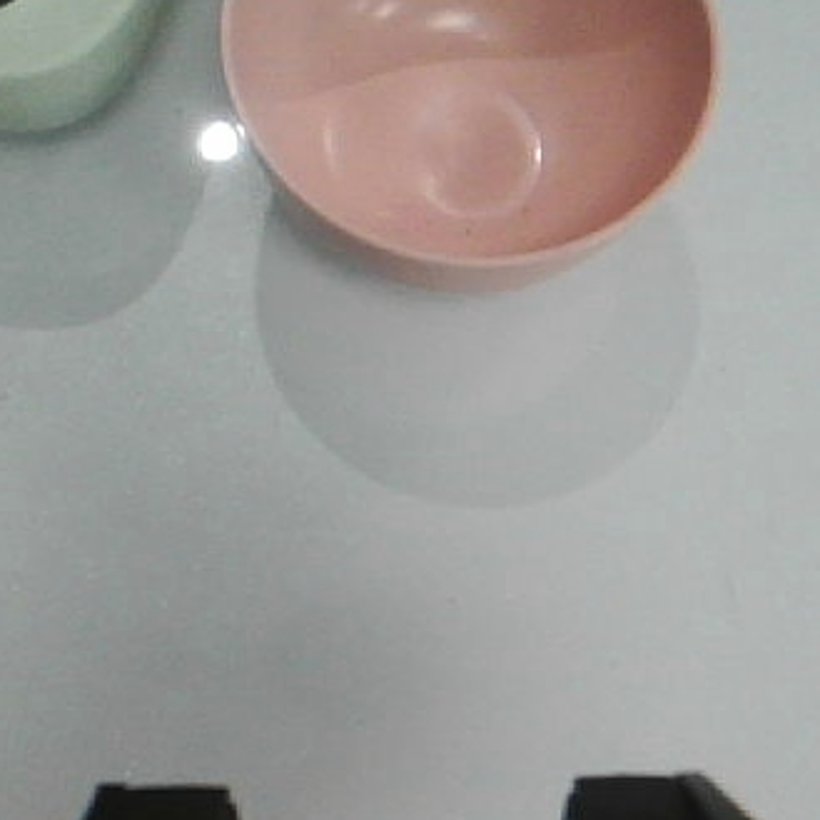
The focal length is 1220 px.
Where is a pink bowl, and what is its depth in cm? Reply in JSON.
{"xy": [477, 123], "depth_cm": 36.4}
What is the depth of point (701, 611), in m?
0.356
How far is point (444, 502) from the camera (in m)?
0.361
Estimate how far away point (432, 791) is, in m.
0.339
